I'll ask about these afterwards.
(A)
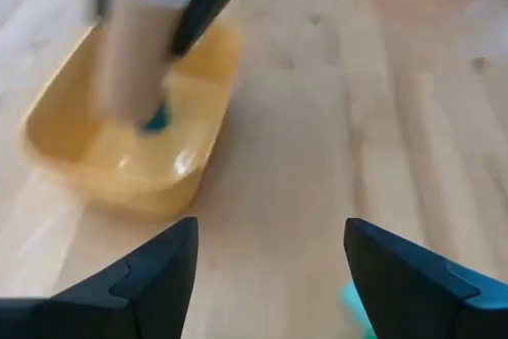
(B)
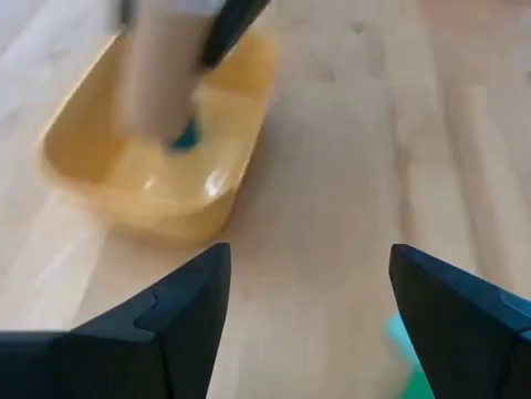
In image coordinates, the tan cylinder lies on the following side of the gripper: left.
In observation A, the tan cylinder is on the left.
